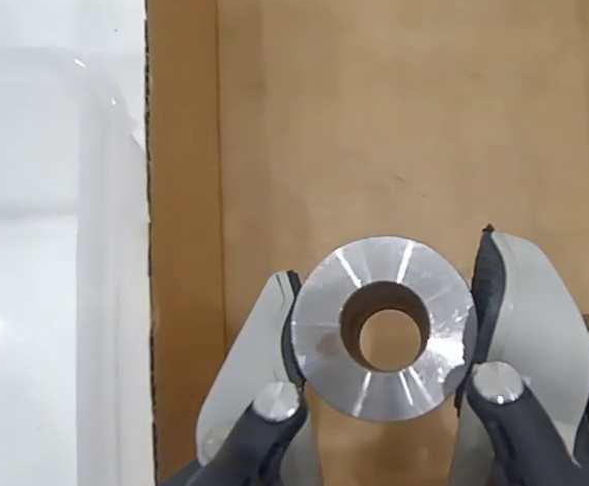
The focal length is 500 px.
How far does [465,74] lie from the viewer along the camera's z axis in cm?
20.6

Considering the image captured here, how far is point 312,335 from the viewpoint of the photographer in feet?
0.340

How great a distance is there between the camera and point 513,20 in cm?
20.6

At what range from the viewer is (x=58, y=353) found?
0.215 meters

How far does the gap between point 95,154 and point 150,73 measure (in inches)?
1.78

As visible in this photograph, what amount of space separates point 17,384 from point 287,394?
0.168 m

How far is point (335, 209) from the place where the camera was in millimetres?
206

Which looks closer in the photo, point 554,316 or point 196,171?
point 554,316

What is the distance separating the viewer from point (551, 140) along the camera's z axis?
0.196 metres

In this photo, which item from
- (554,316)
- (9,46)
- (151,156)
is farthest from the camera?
(9,46)

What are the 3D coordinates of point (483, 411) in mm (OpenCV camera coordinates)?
(32, 29, 80)

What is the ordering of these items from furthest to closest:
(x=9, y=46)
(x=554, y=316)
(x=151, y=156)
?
1. (x=9, y=46)
2. (x=151, y=156)
3. (x=554, y=316)

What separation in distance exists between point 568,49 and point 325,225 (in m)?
0.133

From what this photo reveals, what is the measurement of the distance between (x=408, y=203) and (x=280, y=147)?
57 millimetres

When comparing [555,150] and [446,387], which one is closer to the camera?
[446,387]

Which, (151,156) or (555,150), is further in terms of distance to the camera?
(555,150)

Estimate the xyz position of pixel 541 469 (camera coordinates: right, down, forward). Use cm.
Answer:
(3.6, 3.4, 6.6)

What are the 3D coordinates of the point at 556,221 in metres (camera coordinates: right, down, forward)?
(0.106, -0.010, 0.191)

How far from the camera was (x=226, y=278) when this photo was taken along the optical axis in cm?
20.6

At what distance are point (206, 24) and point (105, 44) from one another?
5.3cm

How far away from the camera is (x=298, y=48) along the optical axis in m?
0.219

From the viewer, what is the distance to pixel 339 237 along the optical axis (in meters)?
0.203

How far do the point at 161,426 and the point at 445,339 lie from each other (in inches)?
3.25
